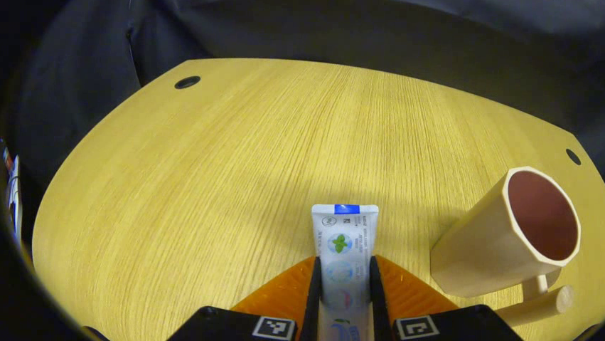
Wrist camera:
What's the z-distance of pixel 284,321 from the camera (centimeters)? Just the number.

6.9

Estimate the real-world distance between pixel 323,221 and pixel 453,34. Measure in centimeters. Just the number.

45.8

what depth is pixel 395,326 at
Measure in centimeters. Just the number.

6.0

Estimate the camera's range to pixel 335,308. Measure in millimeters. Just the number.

115

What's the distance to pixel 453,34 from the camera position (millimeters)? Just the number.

292

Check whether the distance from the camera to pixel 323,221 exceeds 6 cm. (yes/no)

Yes.

